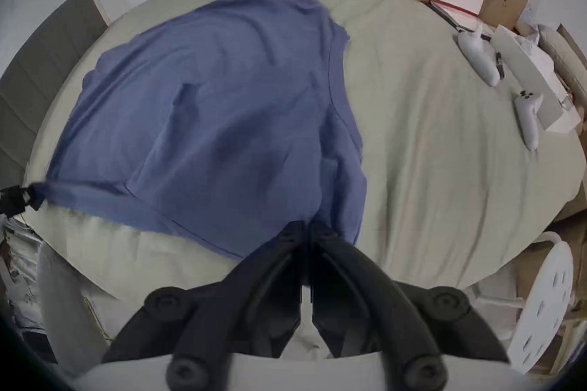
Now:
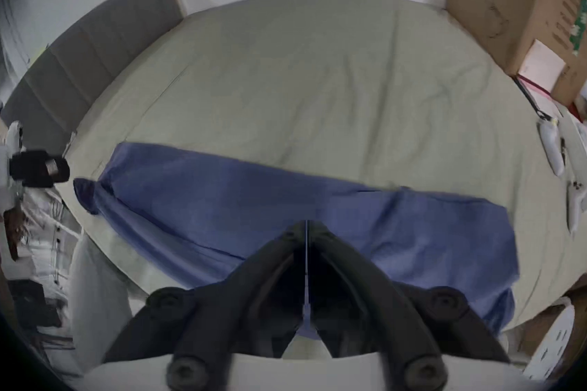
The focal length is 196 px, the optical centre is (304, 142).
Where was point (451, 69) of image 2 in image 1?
[333, 1]
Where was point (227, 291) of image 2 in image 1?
on the gripper
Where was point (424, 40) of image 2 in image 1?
out of view
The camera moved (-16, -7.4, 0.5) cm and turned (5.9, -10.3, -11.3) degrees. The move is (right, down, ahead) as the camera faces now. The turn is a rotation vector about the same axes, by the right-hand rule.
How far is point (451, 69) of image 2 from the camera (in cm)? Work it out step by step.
Same point in image 1: (333, 1)
Lens distortion: too large to triangulate
Depth: about 34.6 cm
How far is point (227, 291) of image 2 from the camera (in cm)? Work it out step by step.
Same point in image 1: it moves with the camera, so can't triangulate
Depth: about 4.7 cm
